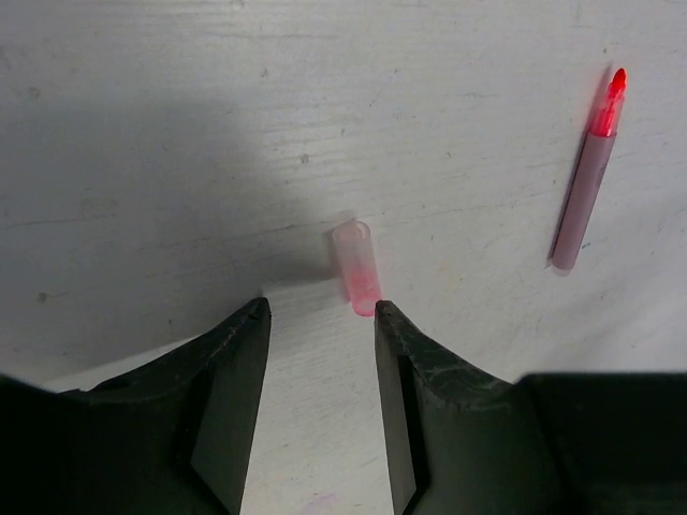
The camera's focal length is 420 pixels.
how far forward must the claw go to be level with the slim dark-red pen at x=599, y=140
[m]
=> about 0.075 metres
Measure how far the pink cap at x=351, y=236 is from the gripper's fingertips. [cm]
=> about 2.8 centimetres
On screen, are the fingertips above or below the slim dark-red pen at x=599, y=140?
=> below
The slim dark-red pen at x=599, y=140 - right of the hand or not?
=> yes
